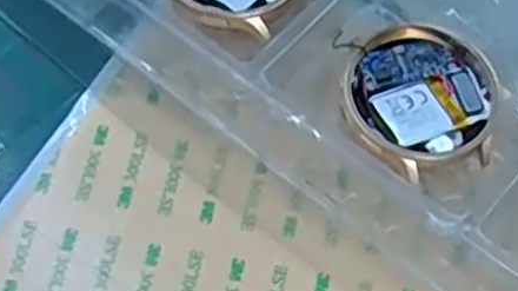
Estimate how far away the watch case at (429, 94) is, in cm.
23.4
